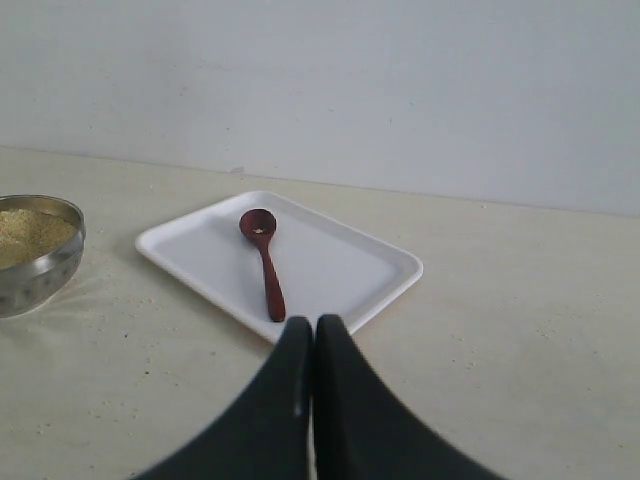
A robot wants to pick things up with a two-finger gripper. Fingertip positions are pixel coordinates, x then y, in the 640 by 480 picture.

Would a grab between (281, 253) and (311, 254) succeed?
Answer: No

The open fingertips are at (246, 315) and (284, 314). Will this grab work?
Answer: No

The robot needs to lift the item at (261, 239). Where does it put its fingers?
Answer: [[249, 264], [281, 263]]

